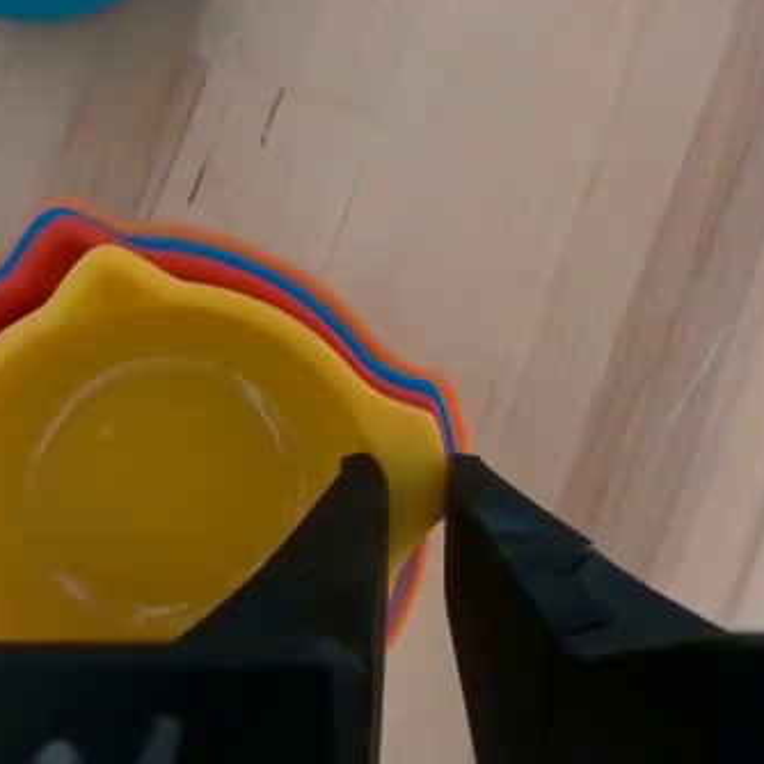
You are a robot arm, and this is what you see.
Q: in the gripper frame, how should the end effector translate to align with the yellow cup seen at (65, 492)?
[A] left 2 inches and down 0 inches [B] right 2 inches and down 0 inches
-> A
Teleop check — nudging the hand 2 inches forward, would it still be short of the yellow cup seen at (65, 492)?
[A] No [B] Yes
-> A
